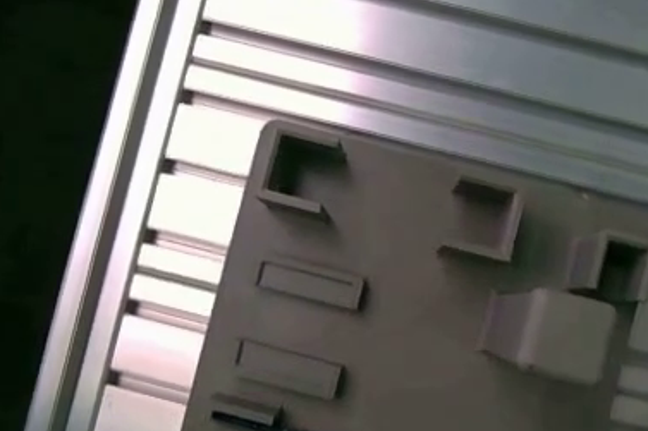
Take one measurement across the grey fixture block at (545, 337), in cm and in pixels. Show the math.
Real size ≈ 2.8 cm
Edges: (536, 374), (558, 290)
Size in the image = √((558 − 536)² + (374 − 290)²) = 87 px
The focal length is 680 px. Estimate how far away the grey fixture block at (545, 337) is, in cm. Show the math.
Depth = focal length × real size ÷ size in the image = 680 × 2.8 ÷ 87 = 21.9 cm
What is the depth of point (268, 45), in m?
0.376
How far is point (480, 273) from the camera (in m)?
0.361
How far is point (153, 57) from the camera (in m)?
0.376
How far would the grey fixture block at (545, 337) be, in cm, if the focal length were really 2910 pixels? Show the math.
Depth = focal length × real size ÷ size in the image = 2910 × 2.8 ÷ 87 = 93.7 cm
